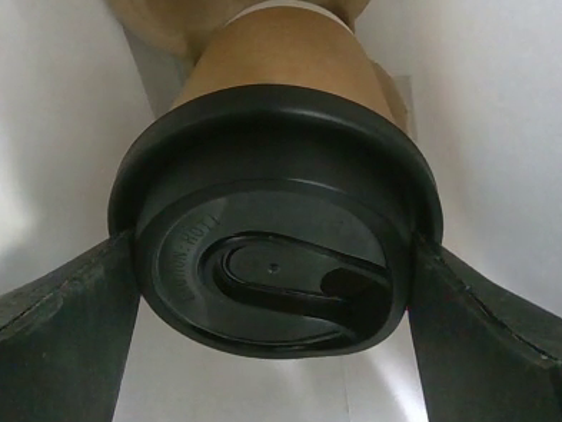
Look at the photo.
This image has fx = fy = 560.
Tell me the width of the black lid in the real world.
about 0.085 metres
What's the depth to the black lid?
about 0.126 metres
